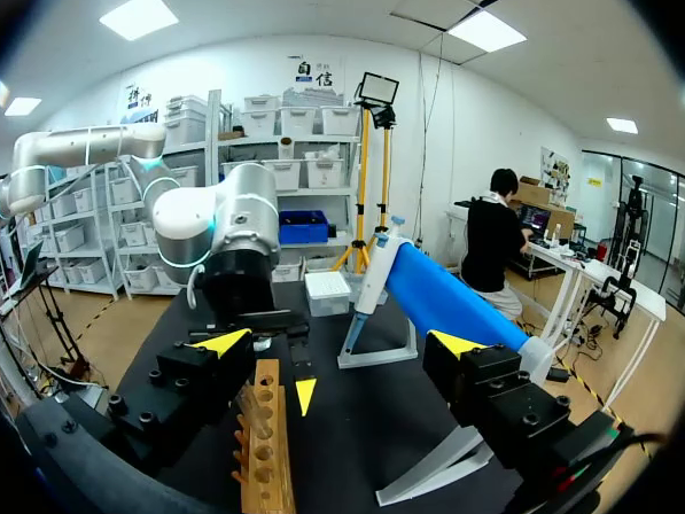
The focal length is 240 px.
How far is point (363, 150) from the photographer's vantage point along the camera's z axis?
165.8cm

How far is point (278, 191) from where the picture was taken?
1718mm

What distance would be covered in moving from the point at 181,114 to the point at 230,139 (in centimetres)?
52.2

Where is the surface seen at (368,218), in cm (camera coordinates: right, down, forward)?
(27.2, -39.5, 246.2)

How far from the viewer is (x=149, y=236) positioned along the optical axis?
1641mm

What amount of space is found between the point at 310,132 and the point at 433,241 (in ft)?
6.25

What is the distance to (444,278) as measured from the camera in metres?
0.22

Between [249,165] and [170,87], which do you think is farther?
[170,87]

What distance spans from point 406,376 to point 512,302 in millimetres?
1524

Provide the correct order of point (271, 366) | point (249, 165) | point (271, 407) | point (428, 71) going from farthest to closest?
point (428, 71) → point (249, 165) → point (271, 366) → point (271, 407)

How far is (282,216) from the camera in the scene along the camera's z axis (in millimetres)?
2234

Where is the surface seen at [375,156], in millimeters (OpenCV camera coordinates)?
(333, -997, 2251)

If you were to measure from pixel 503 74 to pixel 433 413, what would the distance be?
3.54 meters

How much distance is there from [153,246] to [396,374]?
7.308 ft

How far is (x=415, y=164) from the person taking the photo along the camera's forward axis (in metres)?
2.40

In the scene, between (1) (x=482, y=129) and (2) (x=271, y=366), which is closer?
(2) (x=271, y=366)

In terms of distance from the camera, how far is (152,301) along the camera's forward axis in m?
1.81

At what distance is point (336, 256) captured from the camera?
7.845 feet

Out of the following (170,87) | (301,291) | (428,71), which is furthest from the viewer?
(428,71)

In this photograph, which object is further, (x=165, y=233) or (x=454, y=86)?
(x=454, y=86)

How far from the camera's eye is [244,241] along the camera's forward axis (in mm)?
271

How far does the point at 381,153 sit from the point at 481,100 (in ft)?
5.58

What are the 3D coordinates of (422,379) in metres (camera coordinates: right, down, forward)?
(0.154, 0.236, 0.405)
